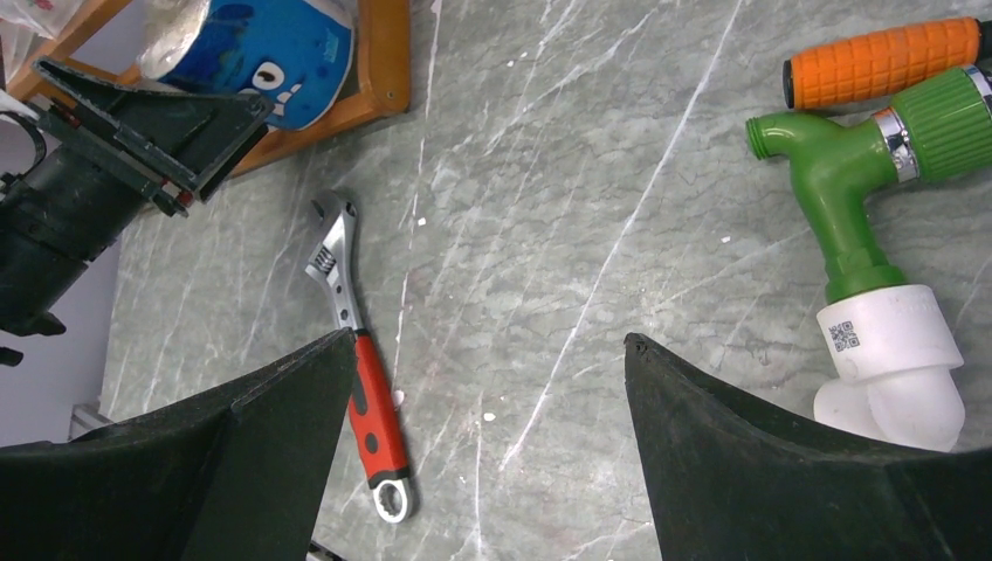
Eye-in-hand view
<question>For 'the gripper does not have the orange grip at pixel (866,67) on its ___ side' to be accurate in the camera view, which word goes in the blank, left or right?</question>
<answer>left</answer>
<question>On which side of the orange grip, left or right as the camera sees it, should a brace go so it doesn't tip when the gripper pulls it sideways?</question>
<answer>left</answer>
